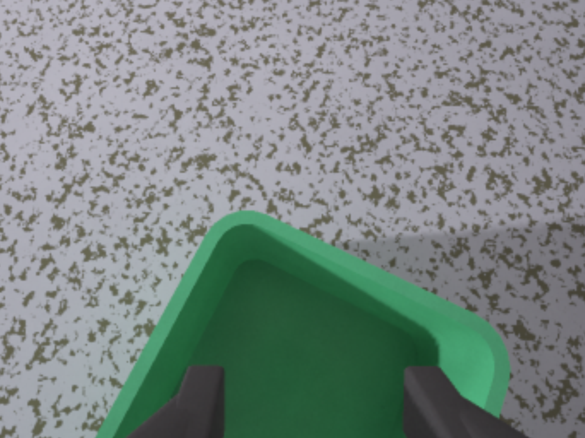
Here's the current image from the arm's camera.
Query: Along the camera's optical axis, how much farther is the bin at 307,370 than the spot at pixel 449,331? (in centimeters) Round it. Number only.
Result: 5
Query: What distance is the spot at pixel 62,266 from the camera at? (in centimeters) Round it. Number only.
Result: 24
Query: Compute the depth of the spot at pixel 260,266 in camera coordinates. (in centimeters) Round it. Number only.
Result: 24
